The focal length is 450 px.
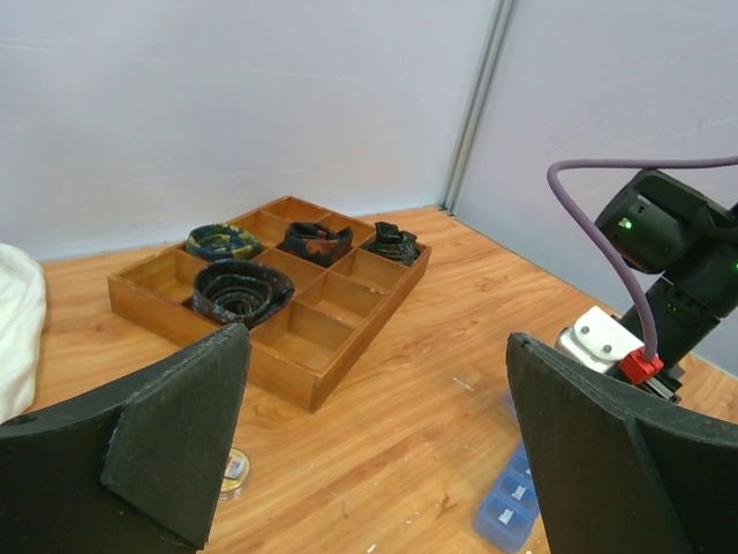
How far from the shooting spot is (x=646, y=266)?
14.43 inches

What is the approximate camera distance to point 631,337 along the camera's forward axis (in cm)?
32.5

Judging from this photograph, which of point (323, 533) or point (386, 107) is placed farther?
point (386, 107)

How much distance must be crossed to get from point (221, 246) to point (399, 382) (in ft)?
0.894

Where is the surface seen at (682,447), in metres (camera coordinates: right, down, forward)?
(0.043, 0.023, 0.062)

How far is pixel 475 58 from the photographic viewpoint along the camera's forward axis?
35.27 inches

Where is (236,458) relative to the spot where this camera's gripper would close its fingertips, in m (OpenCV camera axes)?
(-0.111, 0.124, 0.209)

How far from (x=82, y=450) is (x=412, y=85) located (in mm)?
857

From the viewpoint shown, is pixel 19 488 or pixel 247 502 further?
pixel 247 502

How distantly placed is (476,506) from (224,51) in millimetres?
609

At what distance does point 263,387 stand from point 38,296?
25.8 cm

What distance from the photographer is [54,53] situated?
0.482 metres

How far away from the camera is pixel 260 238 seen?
2.203 feet

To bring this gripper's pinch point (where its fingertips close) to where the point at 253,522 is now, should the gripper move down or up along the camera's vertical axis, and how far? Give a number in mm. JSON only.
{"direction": "down", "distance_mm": 160}

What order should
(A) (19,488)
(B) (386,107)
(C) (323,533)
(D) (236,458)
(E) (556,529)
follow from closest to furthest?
(A) (19,488) < (E) (556,529) < (C) (323,533) < (D) (236,458) < (B) (386,107)

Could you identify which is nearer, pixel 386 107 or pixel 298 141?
pixel 298 141

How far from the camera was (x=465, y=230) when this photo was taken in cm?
91.1

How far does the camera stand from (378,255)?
62.8cm

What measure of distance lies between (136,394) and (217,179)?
64.1 centimetres

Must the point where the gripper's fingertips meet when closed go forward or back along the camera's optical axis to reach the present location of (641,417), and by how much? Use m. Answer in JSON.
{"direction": "back", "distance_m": 0.072}

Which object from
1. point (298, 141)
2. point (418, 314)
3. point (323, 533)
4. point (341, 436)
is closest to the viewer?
point (323, 533)

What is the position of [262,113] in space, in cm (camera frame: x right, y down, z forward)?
(-16.9, -24.9, 66.7)

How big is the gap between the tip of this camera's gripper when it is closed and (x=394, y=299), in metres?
0.427

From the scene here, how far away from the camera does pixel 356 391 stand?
46.5 centimetres

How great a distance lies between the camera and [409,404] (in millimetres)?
465

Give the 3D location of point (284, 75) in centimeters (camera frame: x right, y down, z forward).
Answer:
(-13.5, -30.3, 66.0)

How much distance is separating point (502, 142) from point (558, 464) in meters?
0.918
